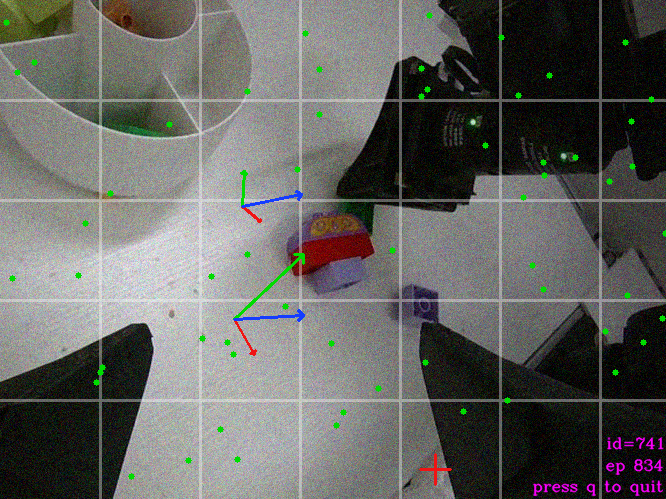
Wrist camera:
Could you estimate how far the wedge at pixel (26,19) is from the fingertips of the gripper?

24.9 centimetres

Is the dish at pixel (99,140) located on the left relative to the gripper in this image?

yes

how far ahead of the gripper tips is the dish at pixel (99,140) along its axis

12.7 centimetres

